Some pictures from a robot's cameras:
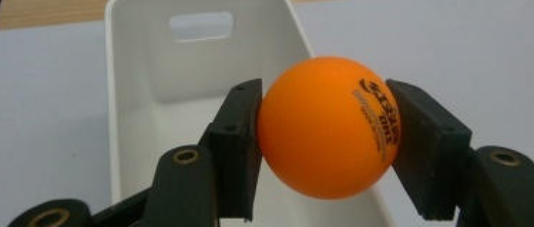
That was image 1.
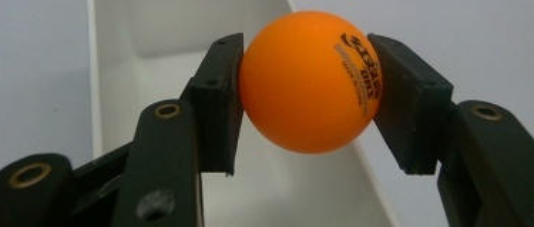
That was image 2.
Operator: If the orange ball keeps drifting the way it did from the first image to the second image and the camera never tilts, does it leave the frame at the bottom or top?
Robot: top
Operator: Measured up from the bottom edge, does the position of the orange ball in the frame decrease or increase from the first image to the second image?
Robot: increase
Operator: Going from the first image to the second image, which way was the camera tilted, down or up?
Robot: down
